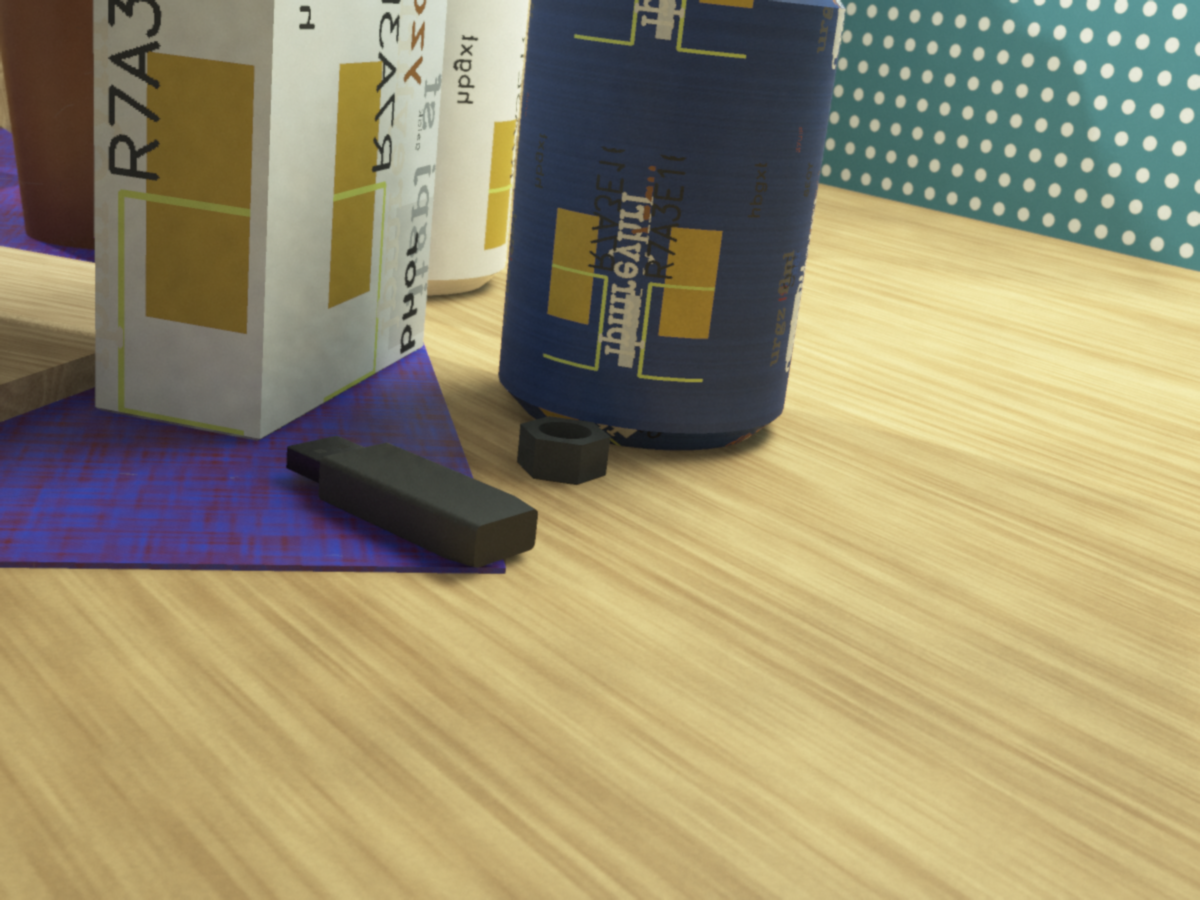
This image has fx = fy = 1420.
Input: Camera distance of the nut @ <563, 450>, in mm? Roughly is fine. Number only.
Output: 279
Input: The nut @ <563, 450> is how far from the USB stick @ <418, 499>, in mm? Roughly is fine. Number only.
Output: 48
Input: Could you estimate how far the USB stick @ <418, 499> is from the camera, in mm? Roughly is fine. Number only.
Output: 238
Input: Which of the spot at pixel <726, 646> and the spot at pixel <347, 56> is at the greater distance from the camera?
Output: spot at pixel <347, 56>
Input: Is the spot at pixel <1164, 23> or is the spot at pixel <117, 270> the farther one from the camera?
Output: spot at pixel <1164, 23>
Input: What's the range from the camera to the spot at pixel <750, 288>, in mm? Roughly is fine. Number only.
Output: 296
